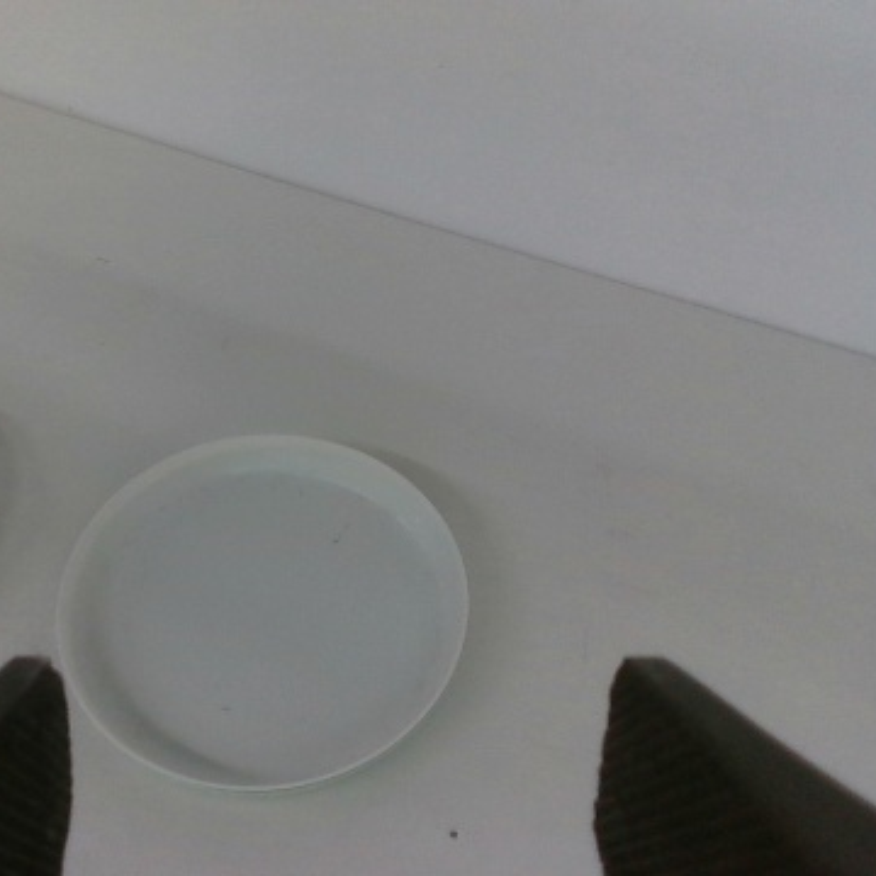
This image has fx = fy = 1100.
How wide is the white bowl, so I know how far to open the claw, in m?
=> 0.188 m
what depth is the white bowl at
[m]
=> 0.519 m
